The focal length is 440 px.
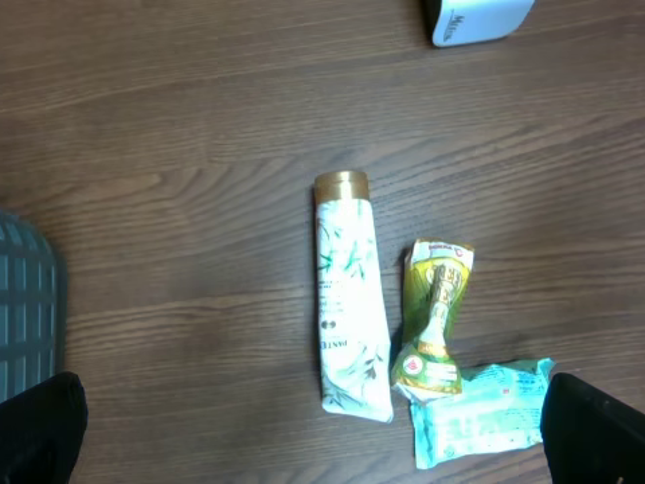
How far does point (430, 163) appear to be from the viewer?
0.430 m

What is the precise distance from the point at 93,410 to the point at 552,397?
0.407 meters

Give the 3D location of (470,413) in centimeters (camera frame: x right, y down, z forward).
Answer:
(12.7, 14.7, 37.8)

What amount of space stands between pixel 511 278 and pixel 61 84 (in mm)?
477

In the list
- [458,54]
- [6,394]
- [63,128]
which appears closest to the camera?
[6,394]

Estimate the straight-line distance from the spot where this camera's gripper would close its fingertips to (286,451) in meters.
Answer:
0.331

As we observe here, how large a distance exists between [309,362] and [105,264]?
21.1cm

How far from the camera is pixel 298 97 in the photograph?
1.413ft

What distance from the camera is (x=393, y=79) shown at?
1.439 feet

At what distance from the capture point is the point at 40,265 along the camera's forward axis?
340 millimetres

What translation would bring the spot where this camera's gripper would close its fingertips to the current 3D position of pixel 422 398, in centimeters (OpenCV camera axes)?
(8.3, 8.8, 24.8)

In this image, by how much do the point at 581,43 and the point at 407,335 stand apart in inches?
13.79

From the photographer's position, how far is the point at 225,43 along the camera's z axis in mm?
434

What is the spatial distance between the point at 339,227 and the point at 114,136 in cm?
23.8

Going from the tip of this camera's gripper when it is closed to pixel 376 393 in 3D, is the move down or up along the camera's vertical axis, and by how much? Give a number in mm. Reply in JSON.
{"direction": "down", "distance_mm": 87}

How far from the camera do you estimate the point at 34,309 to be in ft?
1.069

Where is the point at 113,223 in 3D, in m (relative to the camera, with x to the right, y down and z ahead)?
(-0.198, -0.017, 0.405)

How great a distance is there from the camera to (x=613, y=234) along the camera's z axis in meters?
0.430

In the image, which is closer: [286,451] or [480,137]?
[286,451]

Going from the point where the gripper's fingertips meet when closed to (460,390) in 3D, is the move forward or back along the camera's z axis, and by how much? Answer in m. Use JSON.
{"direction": "forward", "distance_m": 0.246}

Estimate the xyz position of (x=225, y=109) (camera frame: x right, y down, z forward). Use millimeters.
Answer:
(-96, -130, 425)

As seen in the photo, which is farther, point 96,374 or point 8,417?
point 96,374

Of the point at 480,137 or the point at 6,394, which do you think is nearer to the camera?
the point at 6,394

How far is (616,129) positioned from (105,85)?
510 mm

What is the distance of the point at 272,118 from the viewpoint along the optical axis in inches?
16.78

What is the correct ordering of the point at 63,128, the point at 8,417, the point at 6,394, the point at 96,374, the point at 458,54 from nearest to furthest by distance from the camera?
1. the point at 8,417
2. the point at 6,394
3. the point at 96,374
4. the point at 63,128
5. the point at 458,54

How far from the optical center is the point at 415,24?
44.8cm
